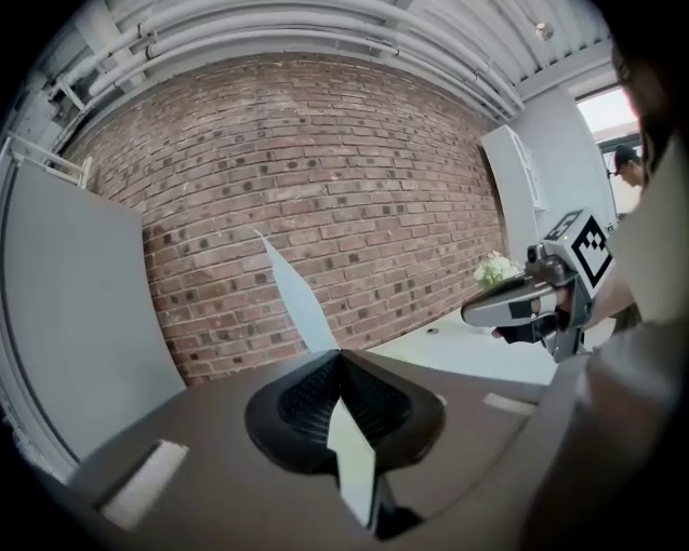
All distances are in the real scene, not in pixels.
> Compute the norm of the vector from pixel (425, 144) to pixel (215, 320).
Taking depth into account, pixel (425, 144) and pixel (215, 320) are 138.9 centimeters apart.
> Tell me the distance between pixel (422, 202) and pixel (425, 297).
The Euclidean distance from pixel (422, 202) to pixel (425, 297) measures 49.3 centimeters.
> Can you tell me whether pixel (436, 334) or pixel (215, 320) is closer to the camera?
Of pixel (436, 334) and pixel (215, 320), nearest the camera position is pixel (215, 320).
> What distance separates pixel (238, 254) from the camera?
The camera sees pixel (238, 254) at a depth of 53.0 centimeters.
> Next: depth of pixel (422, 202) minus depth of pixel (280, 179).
The extra depth of pixel (422, 202) over pixel (280, 179) is 20.0 centimeters.
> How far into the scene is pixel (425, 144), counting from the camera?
In camera coordinates, pixel (425, 144) has a depth of 75.8 centimeters.
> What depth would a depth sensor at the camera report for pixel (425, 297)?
Measured from the camera, pixel (425, 297) is 78.6 centimeters away.
